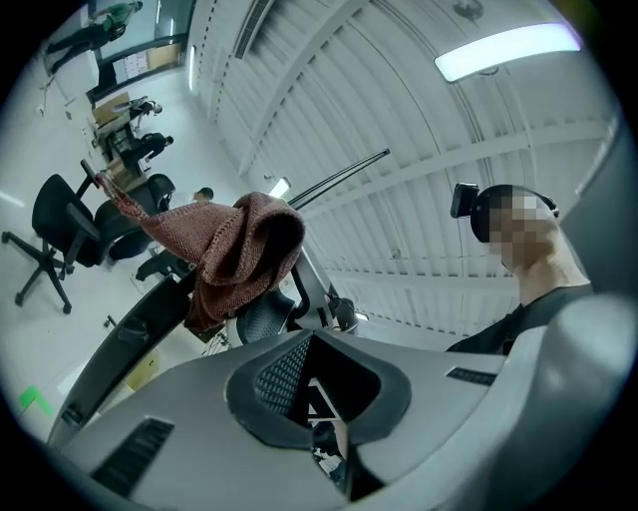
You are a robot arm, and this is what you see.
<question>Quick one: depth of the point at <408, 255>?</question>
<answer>76.1 inches</answer>
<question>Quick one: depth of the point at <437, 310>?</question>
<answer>83.4 inches</answer>
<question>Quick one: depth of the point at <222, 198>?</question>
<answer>120.0 inches</answer>
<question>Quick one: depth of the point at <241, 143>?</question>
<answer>106.1 inches</answer>
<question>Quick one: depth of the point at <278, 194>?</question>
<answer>90.1 inches</answer>
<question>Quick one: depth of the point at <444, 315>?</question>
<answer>81.1 inches</answer>
